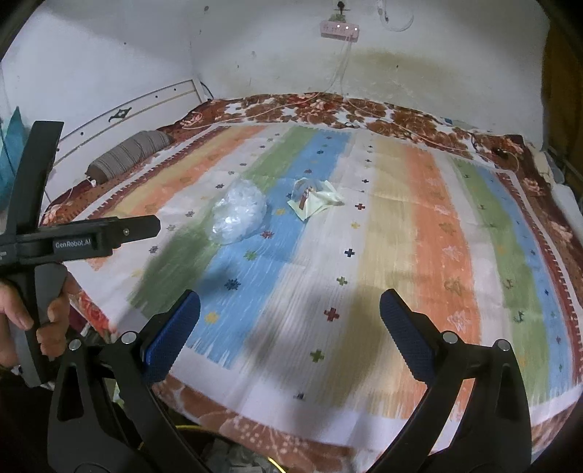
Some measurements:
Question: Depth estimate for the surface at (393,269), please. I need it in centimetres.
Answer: 31.4 cm.

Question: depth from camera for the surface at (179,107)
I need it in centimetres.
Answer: 109.1 cm.

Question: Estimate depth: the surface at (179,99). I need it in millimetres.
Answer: 1078 mm.

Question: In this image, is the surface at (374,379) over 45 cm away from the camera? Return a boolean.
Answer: False

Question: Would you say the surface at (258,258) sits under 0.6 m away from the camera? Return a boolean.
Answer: True

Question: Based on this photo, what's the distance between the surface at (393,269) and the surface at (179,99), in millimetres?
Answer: 1424 mm.

